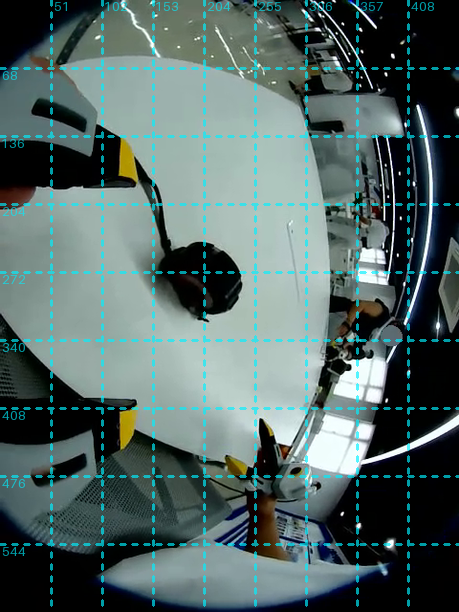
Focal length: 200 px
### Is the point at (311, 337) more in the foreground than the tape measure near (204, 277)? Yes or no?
No.

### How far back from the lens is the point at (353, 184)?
92 centimeters.

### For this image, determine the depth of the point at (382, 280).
542 centimeters.

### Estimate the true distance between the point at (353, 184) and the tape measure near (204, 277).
129 centimeters.

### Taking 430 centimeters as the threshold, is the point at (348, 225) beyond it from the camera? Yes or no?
No.

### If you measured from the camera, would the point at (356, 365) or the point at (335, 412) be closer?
The point at (335, 412).

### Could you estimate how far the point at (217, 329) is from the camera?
35 centimeters.

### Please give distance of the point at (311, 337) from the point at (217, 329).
83 centimeters.

